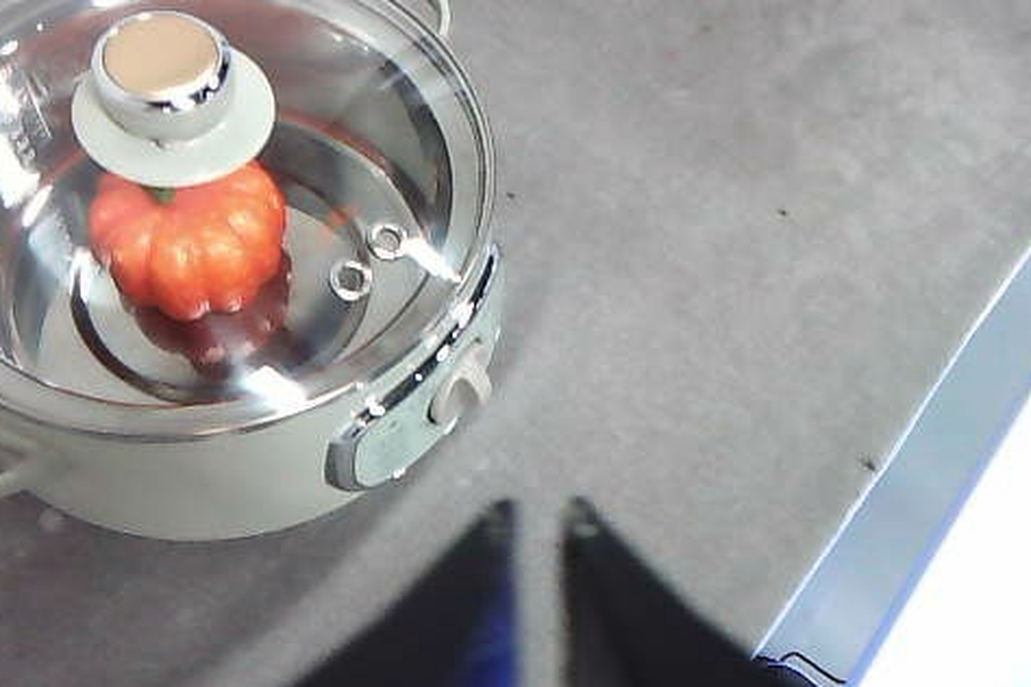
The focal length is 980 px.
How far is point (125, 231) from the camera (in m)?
0.407
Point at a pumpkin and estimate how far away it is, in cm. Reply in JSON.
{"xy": [192, 253], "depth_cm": 41.1}
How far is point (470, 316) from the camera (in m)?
0.421
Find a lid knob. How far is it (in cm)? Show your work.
Pixel: (159, 64)
Edge pixels: (162, 11), (162, 140)
Size in the image = 140 - 11 = 129 px
Physical size: about 4.6 cm
Distance from the camera = focal length * physical size / size in the image = 980 * 4.6 / 129 = 34.9 cm
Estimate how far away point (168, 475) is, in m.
0.386
